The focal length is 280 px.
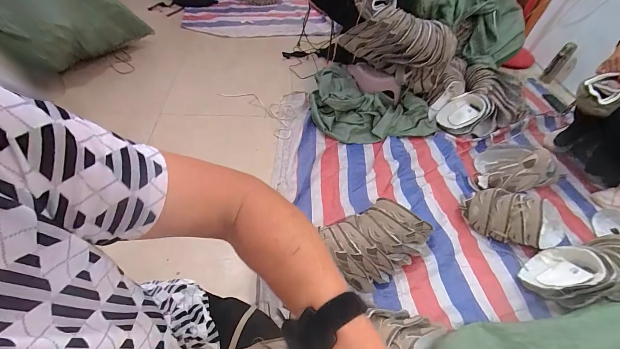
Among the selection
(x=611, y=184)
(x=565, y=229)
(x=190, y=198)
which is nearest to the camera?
(x=190, y=198)

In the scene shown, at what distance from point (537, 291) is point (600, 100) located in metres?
0.725

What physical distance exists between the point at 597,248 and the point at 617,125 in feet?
1.724

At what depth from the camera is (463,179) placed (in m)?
1.158

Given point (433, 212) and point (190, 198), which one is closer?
point (190, 198)

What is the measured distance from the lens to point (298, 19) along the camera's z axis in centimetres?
201.4

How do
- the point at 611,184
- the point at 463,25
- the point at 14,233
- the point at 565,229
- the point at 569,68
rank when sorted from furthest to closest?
the point at 569,68, the point at 463,25, the point at 611,184, the point at 565,229, the point at 14,233

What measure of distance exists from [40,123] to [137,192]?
2.65 inches

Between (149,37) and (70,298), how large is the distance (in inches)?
67.50

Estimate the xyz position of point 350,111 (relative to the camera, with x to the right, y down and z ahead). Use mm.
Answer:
(182, -287, 1283)

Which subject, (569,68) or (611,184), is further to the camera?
(569,68)

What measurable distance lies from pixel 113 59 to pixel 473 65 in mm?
1915

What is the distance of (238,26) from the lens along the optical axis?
1804 mm

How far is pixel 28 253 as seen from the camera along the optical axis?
0.162 m

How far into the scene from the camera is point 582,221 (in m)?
1.127

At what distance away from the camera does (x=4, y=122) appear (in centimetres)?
15.3

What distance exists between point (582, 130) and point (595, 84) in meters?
0.260

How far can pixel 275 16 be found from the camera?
193.6 cm

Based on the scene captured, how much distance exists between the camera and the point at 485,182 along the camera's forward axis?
1.106 m

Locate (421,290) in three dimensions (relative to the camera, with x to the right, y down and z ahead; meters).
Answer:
(0.337, 0.351, 0.859)

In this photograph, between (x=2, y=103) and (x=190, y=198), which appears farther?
(x=190, y=198)

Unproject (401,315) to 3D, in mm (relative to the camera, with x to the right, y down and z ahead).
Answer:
(235, 364, 729)

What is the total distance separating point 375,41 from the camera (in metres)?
1.129
